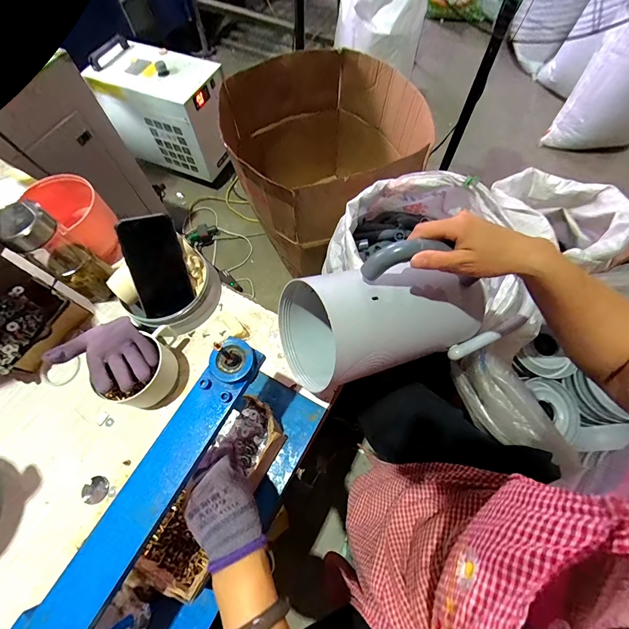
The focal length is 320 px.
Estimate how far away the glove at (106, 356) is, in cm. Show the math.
Endpoints: (45, 367), (132, 323)
Actual span ≈ 14.7 cm
Span in pixels = √((132 − 45)² + (367 − 323)²) = 97 px
Distance from the camera = focal length × actual span ÷ span in pixels = 320 × 14.7 ÷ 97 = 48.5 cm
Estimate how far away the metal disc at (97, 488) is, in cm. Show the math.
Endpoints: (95, 476), (95, 504)
Actual span ≈ 4.2 cm
Span in pixels = 504 − 476 = 28 px
Distance from the camera = focal length × actual span ÷ span in pixels = 320 × 4.2 ÷ 28 = 48.0 cm
